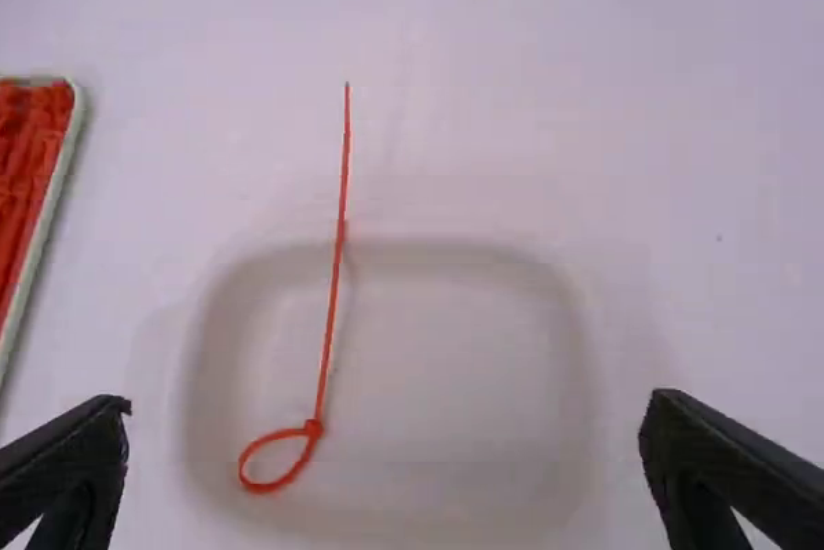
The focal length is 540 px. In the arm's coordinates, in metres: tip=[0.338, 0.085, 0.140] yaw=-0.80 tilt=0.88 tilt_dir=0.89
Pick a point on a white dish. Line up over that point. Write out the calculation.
White dish: pixel (550, 302)
Where the gripper would land: (443, 449)
Error right in the image ≈ 0.055 m
Error up in the image ≈ 0.065 m
Image right, in the arm's axes = (cos(yaw), sin(yaw)) = (cos(-0.80), sin(-0.80)) = (0.697, -0.717)
Image up, in the arm's axes = (-sin(yaw), cos(yaw)) = (0.717, 0.697)
Move = error right * image right + error up * image up = 0.055 * (0.697, -0.717) + 0.065 * (0.717, 0.697) = (0.085, 0.006) m
New position = tip + move = (0.338, 0.085) + (0.085, 0.006) = (0.423, 0.091) m
Length of the move = sqrt(0.085^2 + 0.006^2) = 0.085 m
Already lined up (within 0.02 m)? 0.085 >= 0.02, so no
